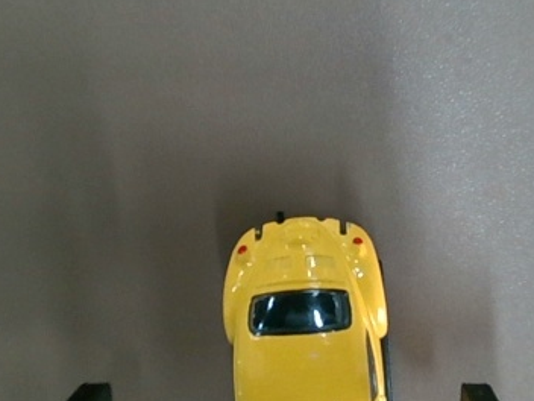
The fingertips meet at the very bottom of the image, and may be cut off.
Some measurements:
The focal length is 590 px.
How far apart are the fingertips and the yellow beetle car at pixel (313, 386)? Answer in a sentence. The separation between the fingertips and the yellow beetle car at pixel (313, 386) measures 1.6 cm.
